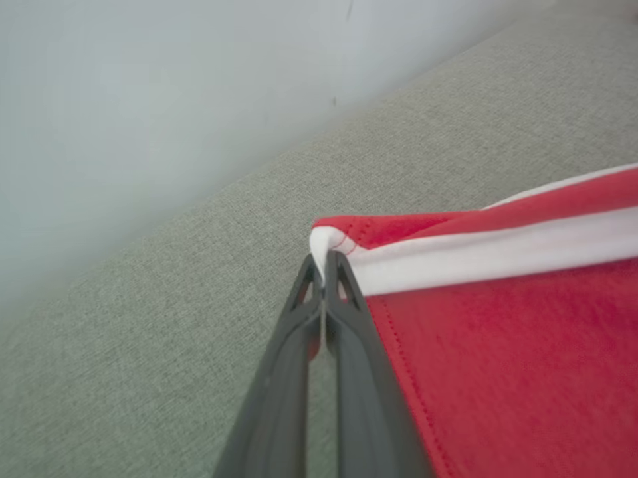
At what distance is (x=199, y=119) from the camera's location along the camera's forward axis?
28.0cm

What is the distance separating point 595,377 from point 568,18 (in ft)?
1.099

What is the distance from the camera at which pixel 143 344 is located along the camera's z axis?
125 mm

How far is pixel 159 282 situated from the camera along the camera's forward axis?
142mm

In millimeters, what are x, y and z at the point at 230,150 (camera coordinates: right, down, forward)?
(-89, -89, 321)

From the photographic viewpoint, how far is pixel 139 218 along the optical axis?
0.304 m

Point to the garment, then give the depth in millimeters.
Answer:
(557, 344), 114 millimeters

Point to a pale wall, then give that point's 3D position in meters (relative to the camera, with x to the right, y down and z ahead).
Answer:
[60, 133], at (-0.183, -0.075, 0.221)

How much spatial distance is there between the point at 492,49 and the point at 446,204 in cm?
19.1

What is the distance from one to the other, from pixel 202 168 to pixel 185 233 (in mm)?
173

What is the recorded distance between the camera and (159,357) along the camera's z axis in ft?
0.395

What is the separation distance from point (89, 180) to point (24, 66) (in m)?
0.091

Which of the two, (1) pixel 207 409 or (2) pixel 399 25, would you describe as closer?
(1) pixel 207 409

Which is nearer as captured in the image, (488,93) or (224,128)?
(488,93)

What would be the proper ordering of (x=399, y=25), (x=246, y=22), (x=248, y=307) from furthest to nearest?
(x=399, y=25), (x=246, y=22), (x=248, y=307)

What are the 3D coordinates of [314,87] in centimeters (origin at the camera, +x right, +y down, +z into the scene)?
(-0.6, -16.0, 33.5)

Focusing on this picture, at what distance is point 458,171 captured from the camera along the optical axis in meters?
0.168

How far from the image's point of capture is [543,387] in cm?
10.7

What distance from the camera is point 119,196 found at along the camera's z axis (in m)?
0.279
